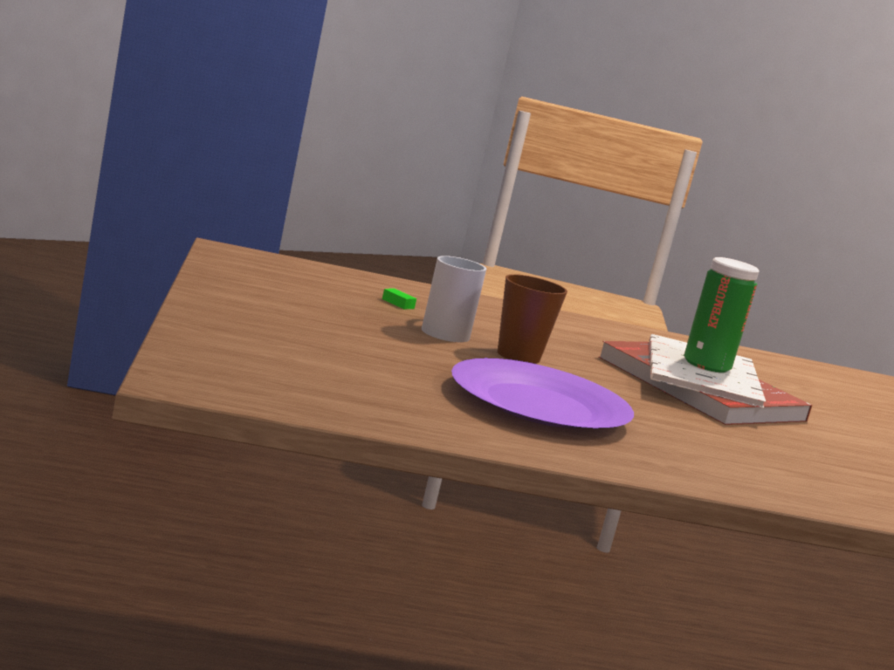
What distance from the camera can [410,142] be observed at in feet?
16.120

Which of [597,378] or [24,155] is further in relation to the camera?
[24,155]

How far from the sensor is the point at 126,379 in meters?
1.316

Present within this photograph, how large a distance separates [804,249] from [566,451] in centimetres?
286.6

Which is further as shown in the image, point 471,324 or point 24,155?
point 24,155

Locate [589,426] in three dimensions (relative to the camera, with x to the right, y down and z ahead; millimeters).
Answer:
(161, 103, 1456)

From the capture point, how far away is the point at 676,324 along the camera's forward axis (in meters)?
4.450

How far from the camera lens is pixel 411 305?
6.068 ft

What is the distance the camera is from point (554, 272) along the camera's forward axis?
4883mm

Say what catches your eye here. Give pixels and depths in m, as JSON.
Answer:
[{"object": "cup", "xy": [528, 317], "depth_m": 1.684}, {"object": "plate", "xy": [542, 393], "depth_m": 1.581}]

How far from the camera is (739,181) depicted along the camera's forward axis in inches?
167.31

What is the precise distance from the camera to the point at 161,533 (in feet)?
7.665

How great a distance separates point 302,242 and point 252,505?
232.1 cm

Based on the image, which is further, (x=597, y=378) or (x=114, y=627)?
(x=114, y=627)

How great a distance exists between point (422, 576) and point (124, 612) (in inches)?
23.20

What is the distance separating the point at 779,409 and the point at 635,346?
0.230 meters

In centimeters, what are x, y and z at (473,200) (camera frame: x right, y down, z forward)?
(10.8, -54.7, 522.1)

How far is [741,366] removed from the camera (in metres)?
1.817
